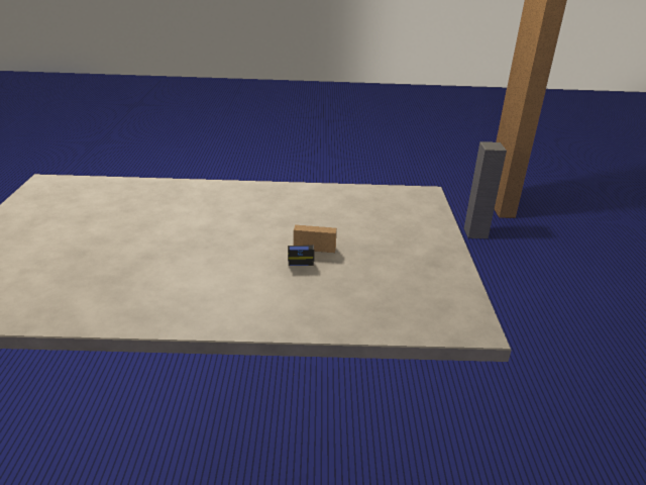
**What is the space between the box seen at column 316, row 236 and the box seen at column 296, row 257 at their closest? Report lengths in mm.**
Approx. 38 millimetres

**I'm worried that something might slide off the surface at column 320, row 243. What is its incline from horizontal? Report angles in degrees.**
Approx. 90 degrees

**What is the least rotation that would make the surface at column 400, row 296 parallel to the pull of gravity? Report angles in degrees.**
Approx. 90 degrees

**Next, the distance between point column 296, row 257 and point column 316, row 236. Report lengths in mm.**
Approx. 73 millimetres

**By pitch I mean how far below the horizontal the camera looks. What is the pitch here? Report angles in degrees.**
Approx. 31 degrees

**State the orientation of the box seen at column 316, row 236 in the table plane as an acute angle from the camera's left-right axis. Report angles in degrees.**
Approx. 6 degrees

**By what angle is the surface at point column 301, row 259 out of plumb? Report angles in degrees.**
Approx. 0 degrees

